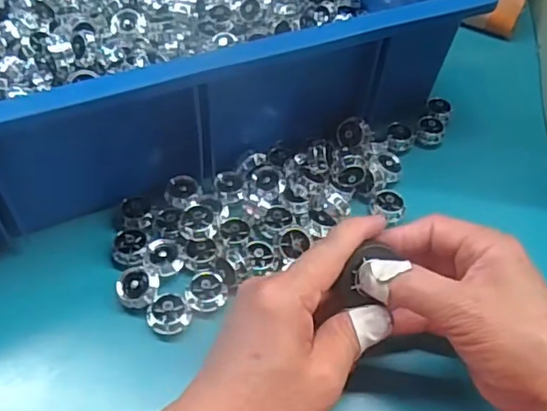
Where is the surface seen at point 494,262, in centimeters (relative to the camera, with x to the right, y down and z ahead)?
(11.1, 2.9, 29.2)

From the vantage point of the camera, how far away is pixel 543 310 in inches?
10.64

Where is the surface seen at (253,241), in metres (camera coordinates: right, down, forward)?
(-0.013, 0.023, 0.381)

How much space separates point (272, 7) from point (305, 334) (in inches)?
13.16

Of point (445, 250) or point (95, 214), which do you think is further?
point (95, 214)

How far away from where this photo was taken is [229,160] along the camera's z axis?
41.5cm

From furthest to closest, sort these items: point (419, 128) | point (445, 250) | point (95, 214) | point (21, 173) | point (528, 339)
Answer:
1. point (419, 128)
2. point (95, 214)
3. point (21, 173)
4. point (445, 250)
5. point (528, 339)

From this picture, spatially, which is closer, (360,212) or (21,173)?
(21,173)

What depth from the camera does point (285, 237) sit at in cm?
37.4

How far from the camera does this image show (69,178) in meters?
0.381

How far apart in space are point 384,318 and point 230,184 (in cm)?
15.4

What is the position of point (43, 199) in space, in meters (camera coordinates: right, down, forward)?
(-0.143, -0.004, 0.374)

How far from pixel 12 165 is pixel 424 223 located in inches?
9.32

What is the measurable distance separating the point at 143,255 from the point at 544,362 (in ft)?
0.763

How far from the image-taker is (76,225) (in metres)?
0.399

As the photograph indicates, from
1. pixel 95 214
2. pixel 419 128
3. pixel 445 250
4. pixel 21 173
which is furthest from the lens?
pixel 419 128

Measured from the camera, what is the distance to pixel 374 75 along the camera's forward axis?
1.343 ft

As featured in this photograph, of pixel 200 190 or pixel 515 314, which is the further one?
pixel 200 190

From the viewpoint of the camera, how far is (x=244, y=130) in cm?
43.2

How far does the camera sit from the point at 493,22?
565 mm

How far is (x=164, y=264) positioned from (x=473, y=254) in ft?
0.600

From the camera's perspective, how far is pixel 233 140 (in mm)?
423

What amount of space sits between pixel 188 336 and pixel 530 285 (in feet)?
0.631
